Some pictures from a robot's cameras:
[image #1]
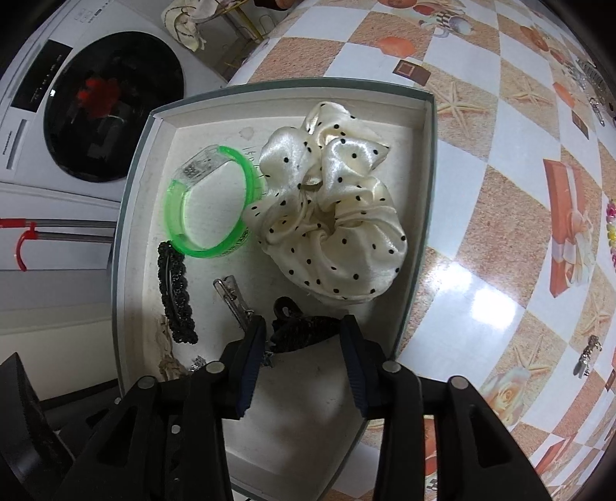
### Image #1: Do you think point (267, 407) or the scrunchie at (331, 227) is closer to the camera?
The scrunchie at (331, 227).

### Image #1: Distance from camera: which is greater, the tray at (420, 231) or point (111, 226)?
Point (111, 226).

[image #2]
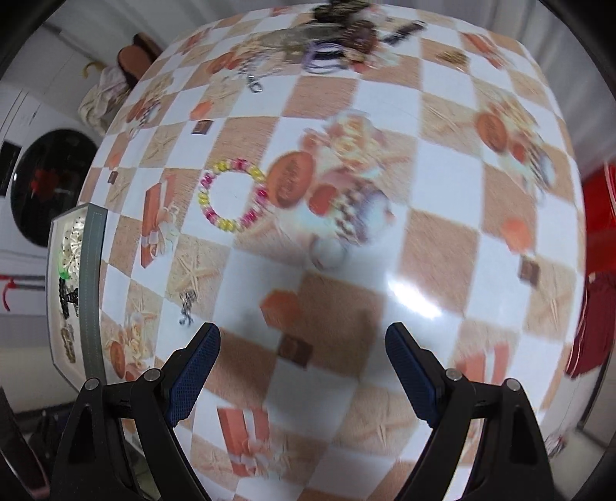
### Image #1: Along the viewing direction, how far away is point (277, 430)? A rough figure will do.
Approx. 14 centimetres.

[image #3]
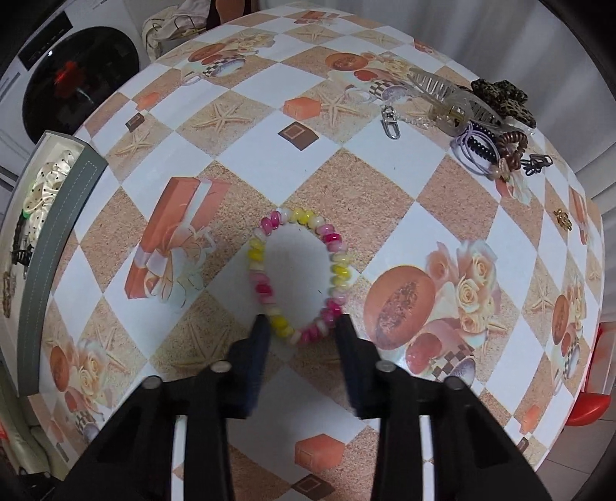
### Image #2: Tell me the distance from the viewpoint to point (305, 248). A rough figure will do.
Approx. 18 centimetres.

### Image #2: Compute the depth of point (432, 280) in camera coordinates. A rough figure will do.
Approx. 15 centimetres.

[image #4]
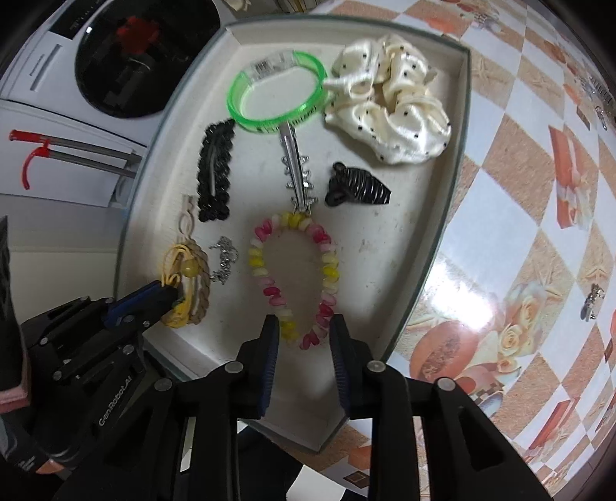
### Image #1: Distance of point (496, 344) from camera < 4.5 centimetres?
No.

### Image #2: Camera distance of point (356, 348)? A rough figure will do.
Approx. 16 centimetres.

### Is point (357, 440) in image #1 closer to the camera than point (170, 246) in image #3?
Yes.

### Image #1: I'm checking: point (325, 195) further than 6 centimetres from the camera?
Yes.

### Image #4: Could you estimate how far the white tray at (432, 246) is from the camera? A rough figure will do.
Approx. 10 centimetres.

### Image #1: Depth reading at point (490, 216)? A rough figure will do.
Approx. 10 centimetres.

